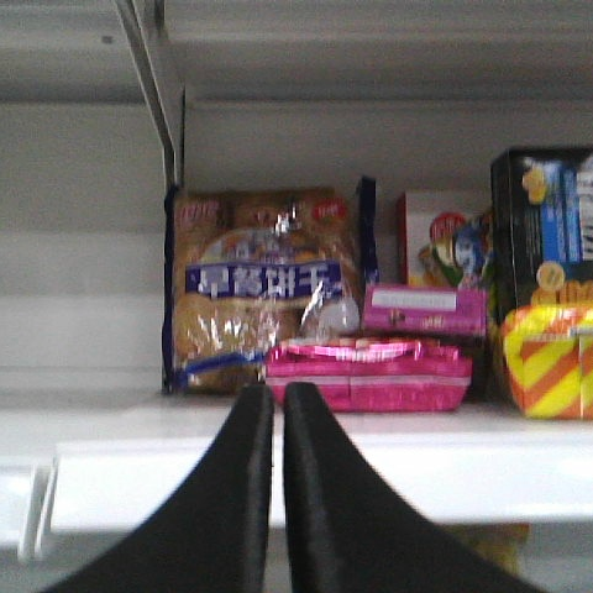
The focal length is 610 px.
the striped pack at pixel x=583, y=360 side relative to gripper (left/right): right
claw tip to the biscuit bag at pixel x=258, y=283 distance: 41.5 cm
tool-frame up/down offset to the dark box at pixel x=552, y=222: down by 6.2 cm
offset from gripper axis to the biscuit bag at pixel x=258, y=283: left by 1.0 cm and down by 12.4 cm
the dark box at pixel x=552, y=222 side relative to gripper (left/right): right
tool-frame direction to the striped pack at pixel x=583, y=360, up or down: down
